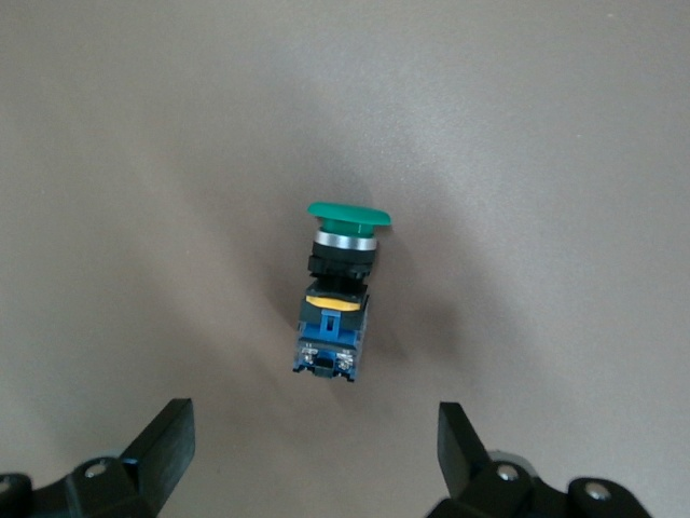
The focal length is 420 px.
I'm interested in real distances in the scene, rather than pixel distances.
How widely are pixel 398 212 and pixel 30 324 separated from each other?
22.5 cm

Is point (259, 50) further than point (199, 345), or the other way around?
point (199, 345)

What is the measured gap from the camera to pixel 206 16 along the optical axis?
208 millimetres

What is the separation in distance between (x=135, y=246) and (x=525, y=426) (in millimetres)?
231

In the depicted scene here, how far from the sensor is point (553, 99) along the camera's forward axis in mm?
194

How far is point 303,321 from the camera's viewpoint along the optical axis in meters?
0.190

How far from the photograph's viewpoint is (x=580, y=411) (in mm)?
211

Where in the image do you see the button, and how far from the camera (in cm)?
(336, 292), 18.6 cm

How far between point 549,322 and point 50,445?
0.981 feet

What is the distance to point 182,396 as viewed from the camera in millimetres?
238

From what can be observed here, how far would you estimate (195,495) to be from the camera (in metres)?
0.246

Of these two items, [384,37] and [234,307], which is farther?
[234,307]

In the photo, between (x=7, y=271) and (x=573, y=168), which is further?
(x=7, y=271)

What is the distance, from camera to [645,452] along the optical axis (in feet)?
0.689

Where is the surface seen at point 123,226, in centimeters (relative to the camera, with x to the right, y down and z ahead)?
(-12.4, -1.9, 22.9)

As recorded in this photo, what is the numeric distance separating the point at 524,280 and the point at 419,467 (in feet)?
0.380

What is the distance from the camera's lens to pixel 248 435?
23.6 centimetres

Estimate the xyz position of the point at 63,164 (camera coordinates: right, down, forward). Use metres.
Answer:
(-0.157, -0.053, 0.228)
